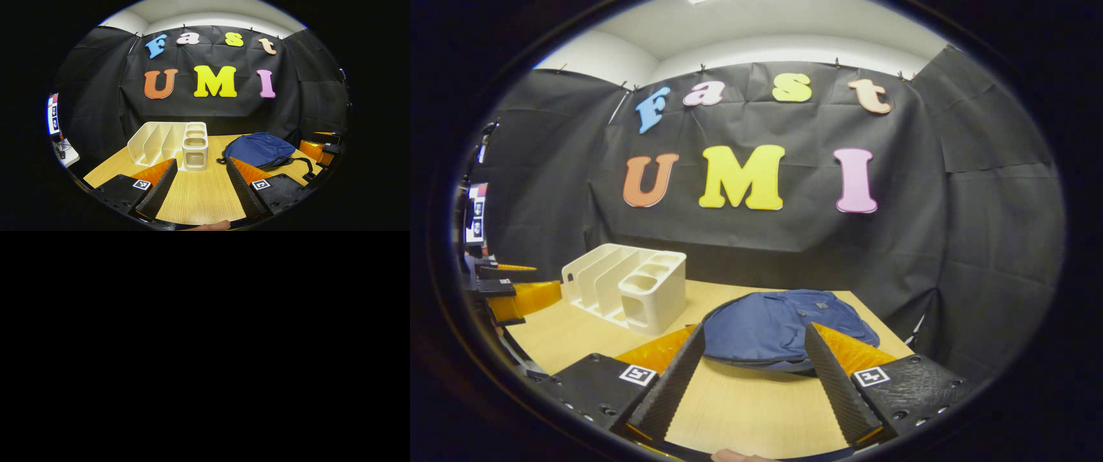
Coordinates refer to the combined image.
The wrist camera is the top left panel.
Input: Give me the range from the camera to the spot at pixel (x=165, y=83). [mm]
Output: 749 millimeters
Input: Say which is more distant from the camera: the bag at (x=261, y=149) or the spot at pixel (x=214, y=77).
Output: the spot at pixel (x=214, y=77)
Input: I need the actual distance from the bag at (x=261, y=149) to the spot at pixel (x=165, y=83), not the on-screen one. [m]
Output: 0.850 meters
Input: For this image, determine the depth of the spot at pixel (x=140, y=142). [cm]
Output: 43.6 centimeters
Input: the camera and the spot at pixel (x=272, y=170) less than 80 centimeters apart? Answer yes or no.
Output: yes
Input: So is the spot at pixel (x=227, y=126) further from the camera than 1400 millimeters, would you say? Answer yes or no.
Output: no
